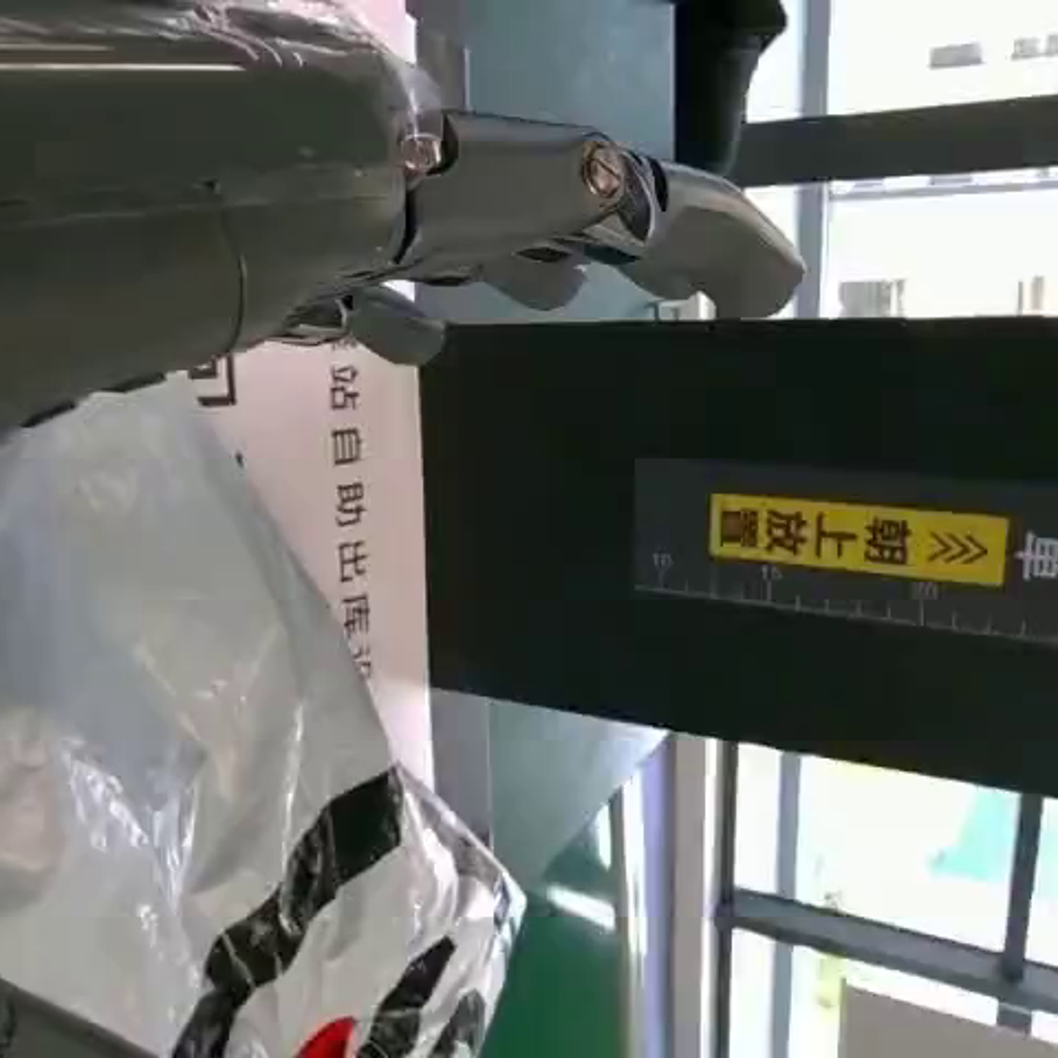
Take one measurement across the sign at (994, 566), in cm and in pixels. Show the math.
Physical span ≈ 4.5 cm
Opposite edges: (986, 636), (1005, 483)
Span in the image = √((1005 − 986)² + (636 − 483)²) = 154 px
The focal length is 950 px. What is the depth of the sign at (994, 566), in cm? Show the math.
Distance = focal length × physical span ÷ span in the image = 950 × 4.5 ÷ 154 = 27.8 cm
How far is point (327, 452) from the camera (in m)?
0.310
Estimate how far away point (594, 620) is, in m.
0.339
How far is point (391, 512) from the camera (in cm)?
34.6
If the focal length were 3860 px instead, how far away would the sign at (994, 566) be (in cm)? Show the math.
Distance = focal length × physical span ÷ span in the image = 3860 × 4.5 ÷ 154 = 112.8 cm
